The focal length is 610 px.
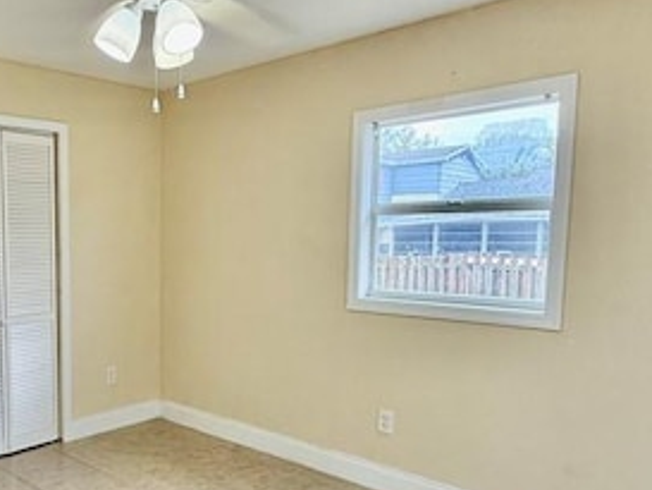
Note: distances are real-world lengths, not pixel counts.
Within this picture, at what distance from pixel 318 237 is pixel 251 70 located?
1.14m

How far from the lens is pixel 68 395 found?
3.68m

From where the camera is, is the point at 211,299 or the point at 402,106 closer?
the point at 402,106

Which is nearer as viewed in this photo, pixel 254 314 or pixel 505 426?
pixel 505 426

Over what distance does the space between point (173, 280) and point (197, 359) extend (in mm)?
599

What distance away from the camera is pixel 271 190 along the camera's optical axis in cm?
383

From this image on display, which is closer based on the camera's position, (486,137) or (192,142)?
(486,137)

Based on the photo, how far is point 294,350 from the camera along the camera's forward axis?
3.73 metres

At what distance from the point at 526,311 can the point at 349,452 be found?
121 cm

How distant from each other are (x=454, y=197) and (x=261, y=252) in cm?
119

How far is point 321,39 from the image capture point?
345cm

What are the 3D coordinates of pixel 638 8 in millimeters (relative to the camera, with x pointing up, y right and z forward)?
(870, 1095, 2829)

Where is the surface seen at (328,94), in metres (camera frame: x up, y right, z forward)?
(0.81, -0.04, 3.60)

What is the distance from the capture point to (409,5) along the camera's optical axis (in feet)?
10.1

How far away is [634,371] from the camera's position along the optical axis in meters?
2.82

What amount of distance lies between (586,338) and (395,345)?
85 cm

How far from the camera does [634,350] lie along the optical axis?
2.82 m

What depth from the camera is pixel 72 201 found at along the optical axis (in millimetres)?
3701

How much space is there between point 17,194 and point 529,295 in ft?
9.08

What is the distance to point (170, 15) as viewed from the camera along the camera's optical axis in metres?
1.86

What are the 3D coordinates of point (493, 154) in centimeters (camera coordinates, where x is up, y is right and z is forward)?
(40, 70, 320)
